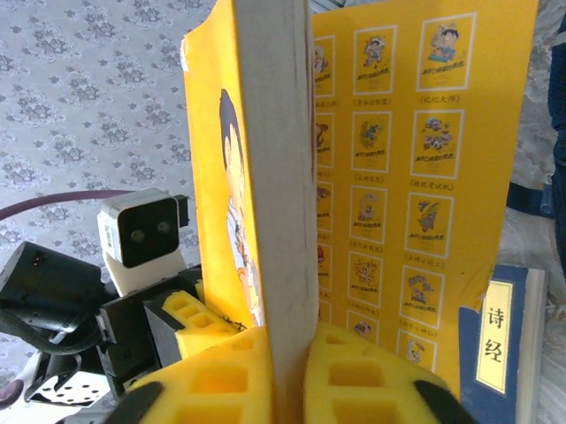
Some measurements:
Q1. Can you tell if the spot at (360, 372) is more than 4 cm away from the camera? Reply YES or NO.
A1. YES.

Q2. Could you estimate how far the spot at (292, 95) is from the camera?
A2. 5.8 cm.

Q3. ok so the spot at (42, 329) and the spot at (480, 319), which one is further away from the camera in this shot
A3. The spot at (480, 319).

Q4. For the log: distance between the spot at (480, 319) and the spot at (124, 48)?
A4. 69.5 cm.

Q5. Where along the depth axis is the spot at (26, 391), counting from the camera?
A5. 30.9 cm.

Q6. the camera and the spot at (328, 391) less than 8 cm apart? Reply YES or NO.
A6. YES.

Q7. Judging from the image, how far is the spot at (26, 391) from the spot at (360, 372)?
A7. 36.6 cm.

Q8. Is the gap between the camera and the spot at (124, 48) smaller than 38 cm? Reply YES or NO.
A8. NO.

